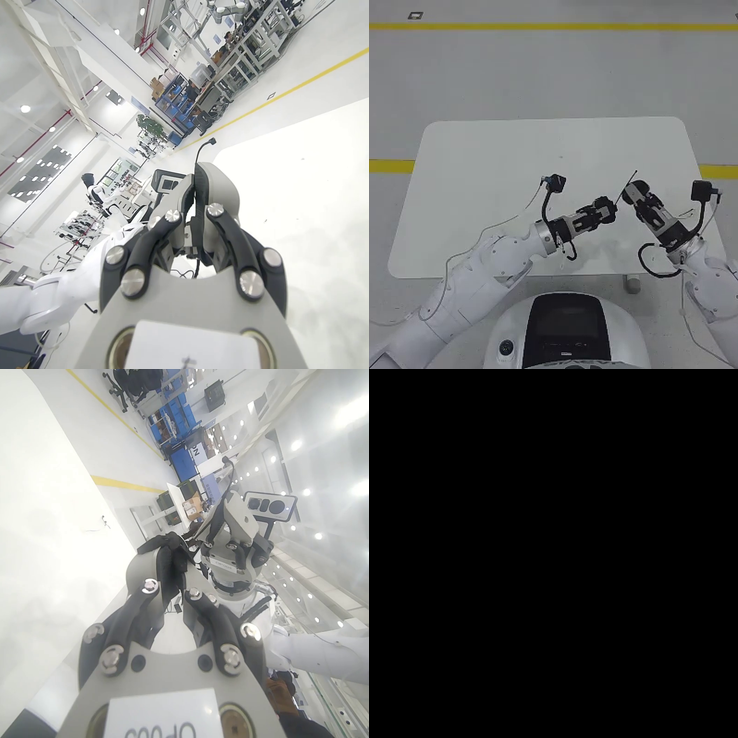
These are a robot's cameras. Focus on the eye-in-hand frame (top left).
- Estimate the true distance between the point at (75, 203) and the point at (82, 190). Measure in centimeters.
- 54.5 centimeters
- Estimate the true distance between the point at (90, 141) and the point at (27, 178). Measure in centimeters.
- 254.5 centimeters
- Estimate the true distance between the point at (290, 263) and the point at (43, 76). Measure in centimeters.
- 770.9 centimeters
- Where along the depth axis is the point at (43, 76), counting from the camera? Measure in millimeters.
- 5095 millimeters
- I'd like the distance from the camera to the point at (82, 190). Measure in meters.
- 6.532 meters
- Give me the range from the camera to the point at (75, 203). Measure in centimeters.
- 640.7 centimeters
